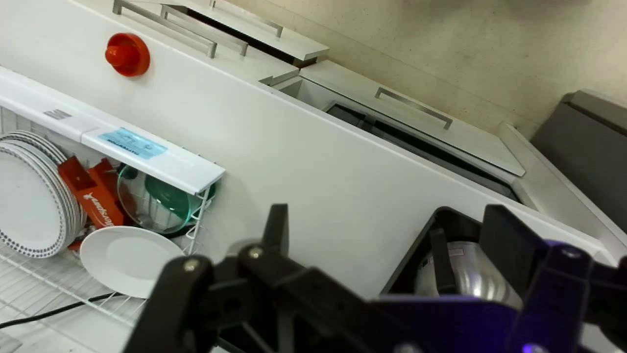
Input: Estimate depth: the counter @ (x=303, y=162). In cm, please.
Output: About 65.7 centimeters from the camera.
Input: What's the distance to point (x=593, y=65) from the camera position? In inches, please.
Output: I'd say 49.8 inches.
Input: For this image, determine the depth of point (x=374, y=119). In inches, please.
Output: The depth is 38.3 inches.
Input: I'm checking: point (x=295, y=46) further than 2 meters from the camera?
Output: no
